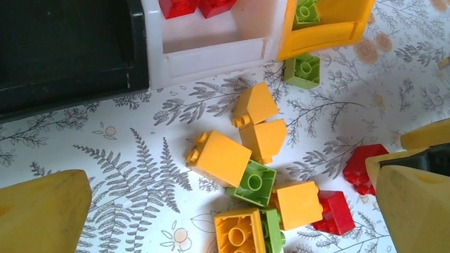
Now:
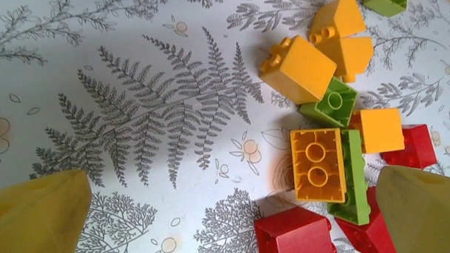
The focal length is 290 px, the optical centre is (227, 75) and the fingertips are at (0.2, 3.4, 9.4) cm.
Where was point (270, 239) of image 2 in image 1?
out of view
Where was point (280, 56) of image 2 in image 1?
[197, 151]
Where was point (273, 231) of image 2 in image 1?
out of view
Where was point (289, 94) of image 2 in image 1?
[215, 179]
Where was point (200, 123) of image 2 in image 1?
[130, 220]
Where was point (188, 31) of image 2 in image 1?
[117, 134]
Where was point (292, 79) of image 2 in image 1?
[209, 172]
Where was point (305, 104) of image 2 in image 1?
[229, 188]
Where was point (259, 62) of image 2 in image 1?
[186, 152]
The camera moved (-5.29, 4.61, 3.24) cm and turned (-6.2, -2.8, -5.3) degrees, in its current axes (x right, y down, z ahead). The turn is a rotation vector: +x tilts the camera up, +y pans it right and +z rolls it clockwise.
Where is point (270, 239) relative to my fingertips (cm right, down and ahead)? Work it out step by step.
Same point in image 1: out of view, so can't triangulate
Depth by eye ~ 18.2 cm
Right of the camera = (x - centre x) * depth / focal length = (270 - 227) * 18.2 / 290 = 2.7 cm
Down from the camera = (y - centre y) * depth / focal length = (239 - 75) * 18.2 / 290 = 10.3 cm
Offset = (right, down, depth) - fingertips = (2.7, 10.3, 18.2) - (0.2, 3.4, 9.4) = (2.5, 6.9, 8.8) cm
Between the fingers? no
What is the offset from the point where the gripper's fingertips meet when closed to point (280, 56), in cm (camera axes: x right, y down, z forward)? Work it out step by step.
Same point in image 1: (197, 151)
Lens distortion: small
Corrected for the turn = (197, 151) rotated by (6.2, 2.8, 5.3) degrees = (206, 116)
Parallax in x = 206 - 280 = -74 px
Pixels from centre = 206 - 227 = -21 px
Depth = (focal length * move right - pixels from centre * move ahead) / parallax = (290 * (-5.29) - (-21) * 3.24) / (-74) = (-1534.1 - (-68.04)) / (-74) = -1466.06 / (-74) = 19.8 cm
Right of the camera = (x - centre x) * depth / focal length = (280 - 227) * 19.8 / 290 = 3.6 cm
Down from the camera = (y - centre y) * depth / focal length = (56 - 75) * 19.8 / 290 = -1.3 cm
Offset = (right, down, depth) - fingertips = (3.6, -1.3, 19.8) - (0.2, 3.4, 9.4) = (3.4, -4.7, 10.4) cm
Between the fingers? no
